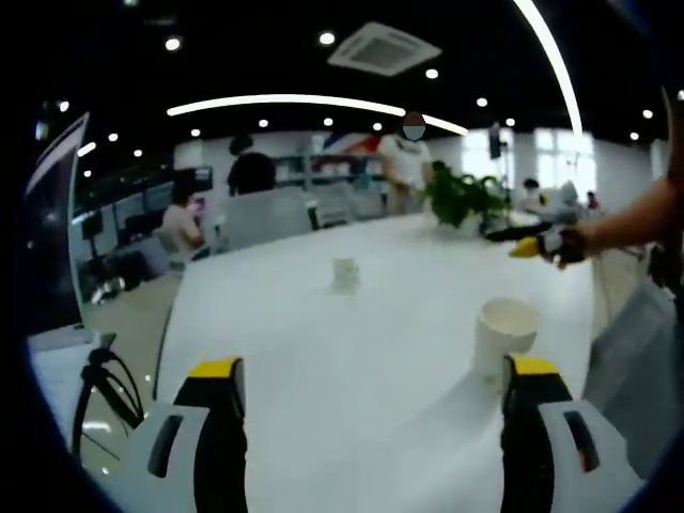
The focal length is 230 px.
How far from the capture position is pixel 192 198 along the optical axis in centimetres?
215.2

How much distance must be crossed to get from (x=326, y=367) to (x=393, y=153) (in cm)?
165.7

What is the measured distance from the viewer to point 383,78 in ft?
10.178

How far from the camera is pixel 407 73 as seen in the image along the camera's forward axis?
286.4cm

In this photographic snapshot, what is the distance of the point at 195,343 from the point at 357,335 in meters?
0.317

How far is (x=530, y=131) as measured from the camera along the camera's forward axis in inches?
145.83

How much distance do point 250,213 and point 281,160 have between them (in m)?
4.407

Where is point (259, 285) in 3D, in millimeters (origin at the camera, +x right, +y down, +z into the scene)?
(-286, 62, 570)

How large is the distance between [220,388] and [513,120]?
625.7cm

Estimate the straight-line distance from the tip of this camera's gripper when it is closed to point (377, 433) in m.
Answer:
0.149

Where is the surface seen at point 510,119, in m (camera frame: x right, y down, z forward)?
(3.514, -3.478, 3.848)

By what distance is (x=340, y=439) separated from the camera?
187 millimetres

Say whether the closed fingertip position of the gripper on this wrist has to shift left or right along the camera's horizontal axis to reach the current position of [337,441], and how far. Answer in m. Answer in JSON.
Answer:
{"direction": "left", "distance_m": 0.027}

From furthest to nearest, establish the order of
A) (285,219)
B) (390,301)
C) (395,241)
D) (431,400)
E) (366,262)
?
(285,219) > (395,241) > (366,262) > (390,301) > (431,400)

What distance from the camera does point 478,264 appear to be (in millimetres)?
625

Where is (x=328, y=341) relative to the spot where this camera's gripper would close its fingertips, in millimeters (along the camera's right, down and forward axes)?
(-56, 77, 230)

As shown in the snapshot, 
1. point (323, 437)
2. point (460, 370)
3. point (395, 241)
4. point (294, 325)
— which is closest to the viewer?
point (323, 437)

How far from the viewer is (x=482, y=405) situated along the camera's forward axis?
20.6 centimetres

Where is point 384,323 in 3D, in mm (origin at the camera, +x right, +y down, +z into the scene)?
(34, 107, 395)

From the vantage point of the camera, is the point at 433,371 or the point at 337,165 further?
the point at 337,165

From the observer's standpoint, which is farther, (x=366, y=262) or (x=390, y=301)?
(x=366, y=262)

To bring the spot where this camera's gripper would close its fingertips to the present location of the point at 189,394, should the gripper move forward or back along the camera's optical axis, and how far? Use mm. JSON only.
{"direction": "back", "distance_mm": 67}

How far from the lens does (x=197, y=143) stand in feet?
11.173

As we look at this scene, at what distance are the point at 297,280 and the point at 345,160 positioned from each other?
5.614 m

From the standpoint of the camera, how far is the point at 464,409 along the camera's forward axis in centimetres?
20.7

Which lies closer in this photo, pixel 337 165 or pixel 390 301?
pixel 390 301

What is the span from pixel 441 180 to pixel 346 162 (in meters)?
5.291
